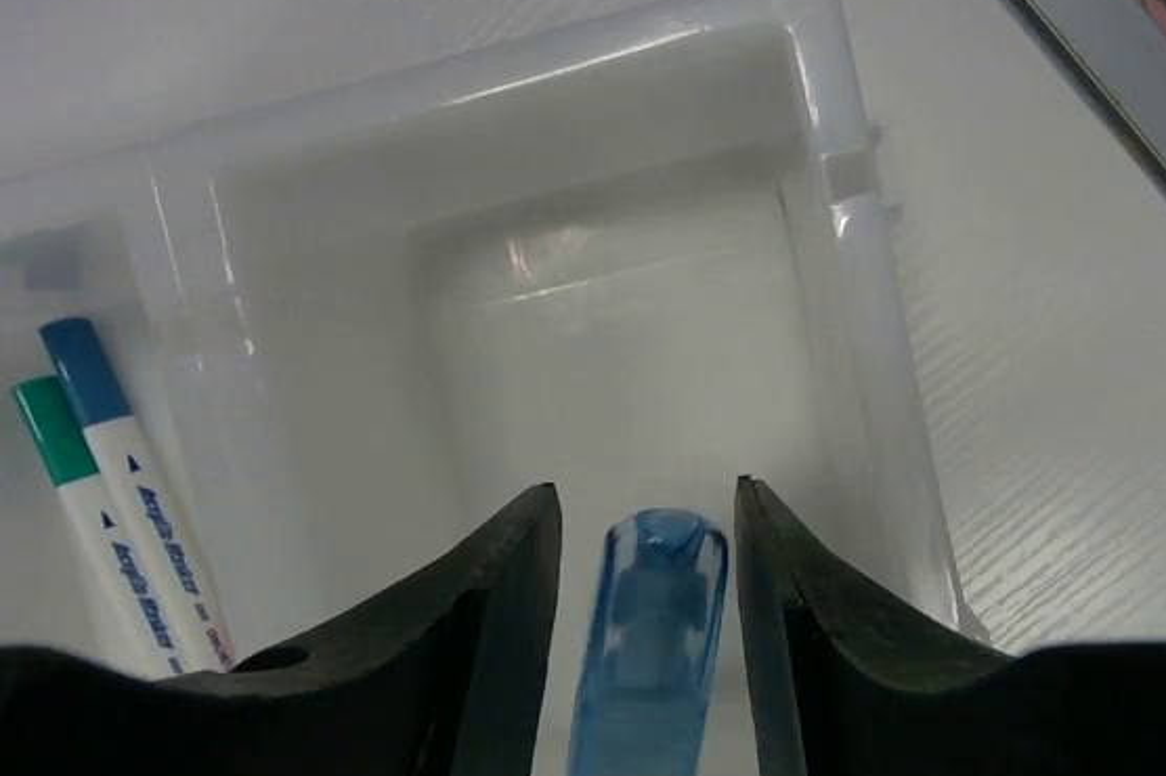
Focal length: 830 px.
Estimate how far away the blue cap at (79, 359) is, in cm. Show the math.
Physical span ≈ 2.8 cm
Opposite edges: (62, 320), (106, 420)
Span in the image = √((106 − 62)² + (420 − 320)²) = 109 px
Distance from the camera = focal length × physical span / span in the image = 830 × 2.8 / 109 = 21.3 cm
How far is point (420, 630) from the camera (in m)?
0.08
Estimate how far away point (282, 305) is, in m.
0.15
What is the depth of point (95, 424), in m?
0.22
